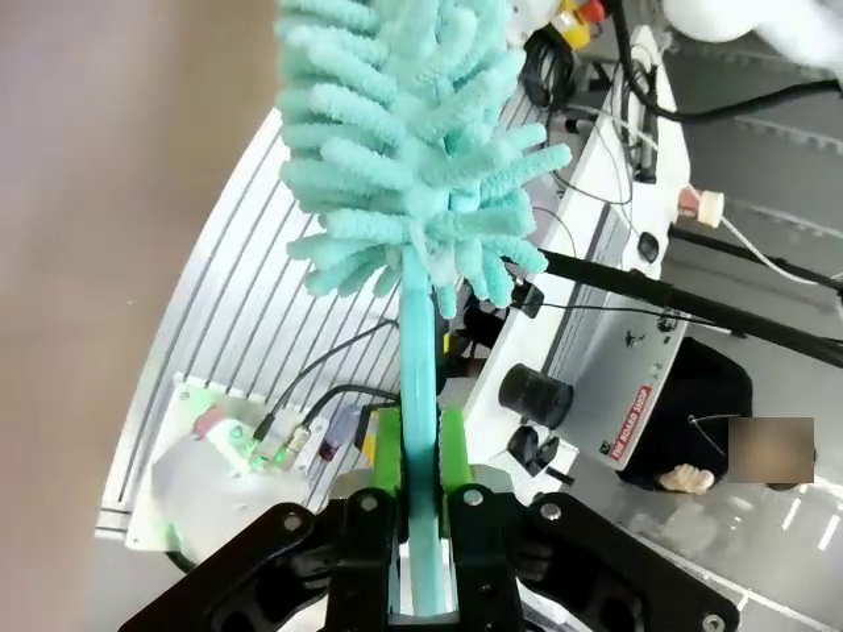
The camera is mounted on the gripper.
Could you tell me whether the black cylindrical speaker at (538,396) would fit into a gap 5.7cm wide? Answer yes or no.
no

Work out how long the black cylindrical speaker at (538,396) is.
12.0cm

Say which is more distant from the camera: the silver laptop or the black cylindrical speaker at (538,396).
the silver laptop

